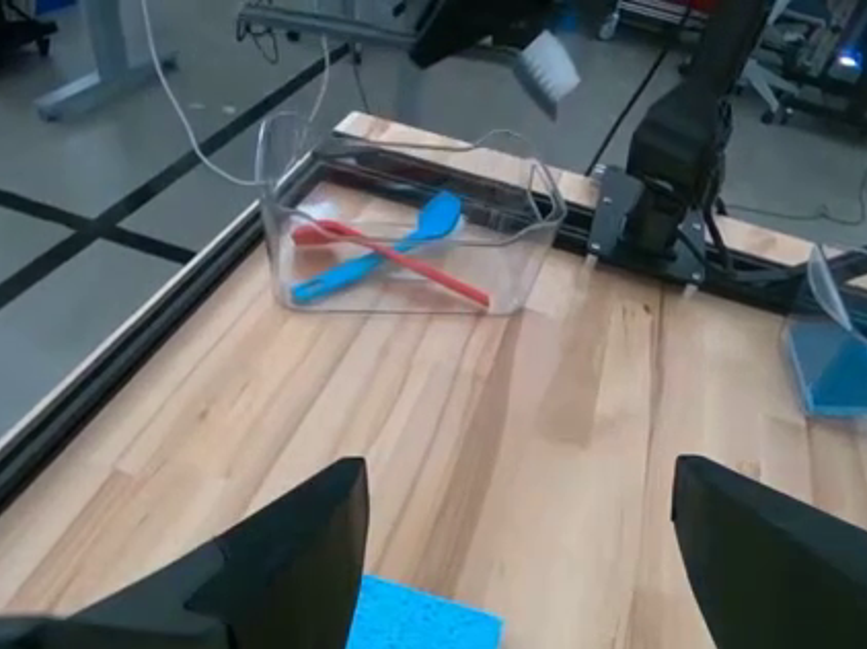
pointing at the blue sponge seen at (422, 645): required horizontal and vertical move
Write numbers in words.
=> three centimetres to the left and twenty-one centimetres down
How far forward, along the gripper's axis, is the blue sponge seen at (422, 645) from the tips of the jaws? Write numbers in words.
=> twenty centimetres
